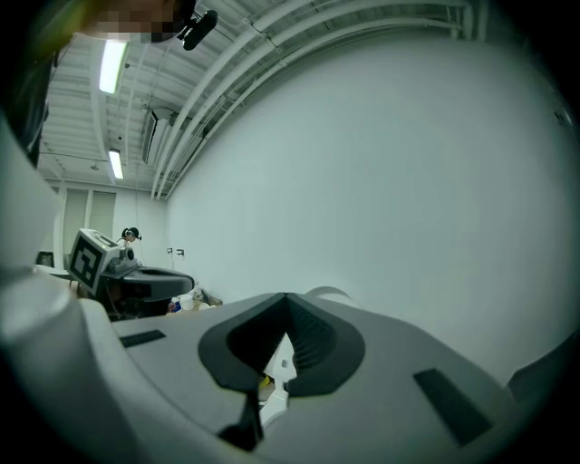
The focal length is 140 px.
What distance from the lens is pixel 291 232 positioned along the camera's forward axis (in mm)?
718

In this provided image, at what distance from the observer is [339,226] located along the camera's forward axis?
0.58 meters

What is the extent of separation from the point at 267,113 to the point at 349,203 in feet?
3.17

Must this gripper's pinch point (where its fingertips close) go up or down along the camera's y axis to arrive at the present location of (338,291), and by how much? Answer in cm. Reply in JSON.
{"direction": "down", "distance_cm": 21.2}

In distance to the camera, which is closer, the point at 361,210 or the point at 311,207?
the point at 361,210

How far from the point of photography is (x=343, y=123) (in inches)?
22.31

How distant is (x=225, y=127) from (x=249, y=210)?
3.941ft

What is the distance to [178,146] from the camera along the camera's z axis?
4.655 ft

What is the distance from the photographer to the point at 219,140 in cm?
131.8

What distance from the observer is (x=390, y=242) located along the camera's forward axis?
0.45 meters

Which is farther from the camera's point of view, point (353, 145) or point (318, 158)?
point (318, 158)

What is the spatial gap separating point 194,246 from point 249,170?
1.29 m

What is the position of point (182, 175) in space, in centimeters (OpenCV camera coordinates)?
(-202.2, -99.9, 213.1)

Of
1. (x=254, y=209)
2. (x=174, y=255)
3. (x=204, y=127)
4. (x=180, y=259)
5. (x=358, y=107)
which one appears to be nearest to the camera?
(x=358, y=107)

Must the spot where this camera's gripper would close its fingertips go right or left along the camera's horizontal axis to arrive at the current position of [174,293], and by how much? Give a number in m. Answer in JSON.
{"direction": "left", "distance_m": 0.159}

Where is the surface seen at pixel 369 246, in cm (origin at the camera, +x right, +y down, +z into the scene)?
(32.2, 7.3, 49.9)

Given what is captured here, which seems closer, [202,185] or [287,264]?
[287,264]

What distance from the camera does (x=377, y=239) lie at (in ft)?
1.58

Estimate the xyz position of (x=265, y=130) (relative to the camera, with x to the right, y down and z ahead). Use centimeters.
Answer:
(-17.7, -73.1, 88.9)

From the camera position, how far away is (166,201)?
3176 mm

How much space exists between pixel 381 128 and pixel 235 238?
112.7 centimetres

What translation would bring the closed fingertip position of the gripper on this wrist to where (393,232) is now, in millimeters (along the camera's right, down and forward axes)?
(407, -35, 342)

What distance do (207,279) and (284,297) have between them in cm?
158.5

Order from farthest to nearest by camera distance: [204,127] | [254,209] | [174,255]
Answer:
[174,255], [204,127], [254,209]

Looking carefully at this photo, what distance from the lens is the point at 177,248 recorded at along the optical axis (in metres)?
2.14

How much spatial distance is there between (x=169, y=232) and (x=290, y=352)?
355.6 centimetres

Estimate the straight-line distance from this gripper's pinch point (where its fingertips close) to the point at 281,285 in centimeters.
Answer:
69.2
